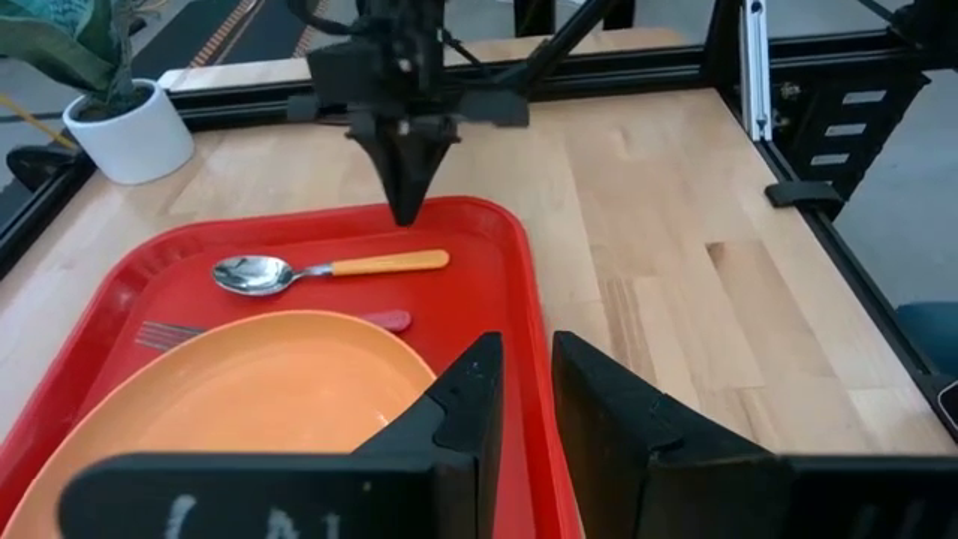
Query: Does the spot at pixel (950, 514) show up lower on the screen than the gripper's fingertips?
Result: Yes.
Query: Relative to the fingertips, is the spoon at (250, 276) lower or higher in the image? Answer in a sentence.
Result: In the image, the spoon at (250, 276) appears higher than the fingertips.
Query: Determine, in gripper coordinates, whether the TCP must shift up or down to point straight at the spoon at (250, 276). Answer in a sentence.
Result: To aim directly at the spoon at (250, 276), the end effector must shift, in its own frame, down.
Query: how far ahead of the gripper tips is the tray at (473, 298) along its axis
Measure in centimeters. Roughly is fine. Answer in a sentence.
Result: The axial distance from the jaws to the tray is 26 cm.
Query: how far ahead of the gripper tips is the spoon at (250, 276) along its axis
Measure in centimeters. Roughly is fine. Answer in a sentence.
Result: The axial distance from the jaws to the spoon is 28 cm.
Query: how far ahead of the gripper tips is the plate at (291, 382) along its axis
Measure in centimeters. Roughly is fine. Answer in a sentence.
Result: The axial distance from the jaws to the plate is 19 cm.
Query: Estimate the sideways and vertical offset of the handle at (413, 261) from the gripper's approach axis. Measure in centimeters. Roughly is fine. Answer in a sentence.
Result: Aligning the claw with the handle at (413, 261) in the gripper frame takes 7 cm left and 7 cm down.
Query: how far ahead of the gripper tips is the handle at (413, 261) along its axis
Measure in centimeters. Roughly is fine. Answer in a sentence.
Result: The axial distance from the jaws to the handle at (413, 261) is 28 cm.
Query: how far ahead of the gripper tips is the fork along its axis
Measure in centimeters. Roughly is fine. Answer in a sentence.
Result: The axial distance from the jaws to the fork is 24 cm.
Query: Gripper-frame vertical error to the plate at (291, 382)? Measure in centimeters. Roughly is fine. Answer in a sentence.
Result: For the arm to point straight at the plate at (291, 382), its up/down shift in the tool frame is 13 cm down.
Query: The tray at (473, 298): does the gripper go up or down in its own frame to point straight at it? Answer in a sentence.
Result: In the end effector's frame, pointing straight at the tray at (473, 298) requires the gripper to move down.
